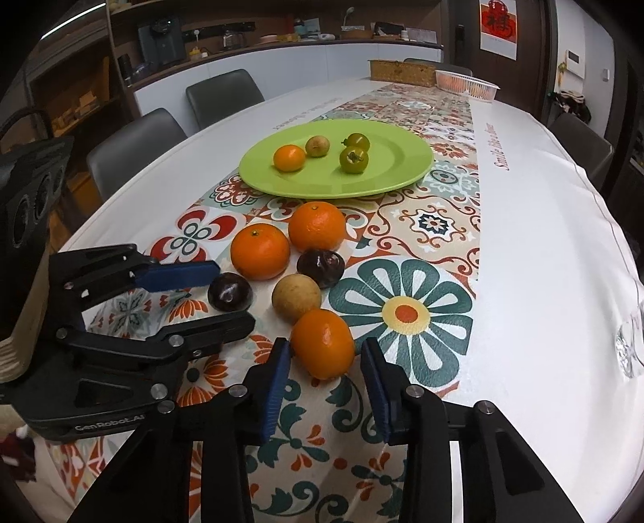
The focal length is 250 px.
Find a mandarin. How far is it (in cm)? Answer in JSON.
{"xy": [323, 349], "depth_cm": 10.6}
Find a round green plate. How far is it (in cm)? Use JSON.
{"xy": [395, 161], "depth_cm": 24.4}
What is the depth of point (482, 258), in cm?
16.2
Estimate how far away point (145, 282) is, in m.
0.122
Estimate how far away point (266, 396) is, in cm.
7.6
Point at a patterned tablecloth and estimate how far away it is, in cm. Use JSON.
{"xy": [523, 209], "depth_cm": 19.7}
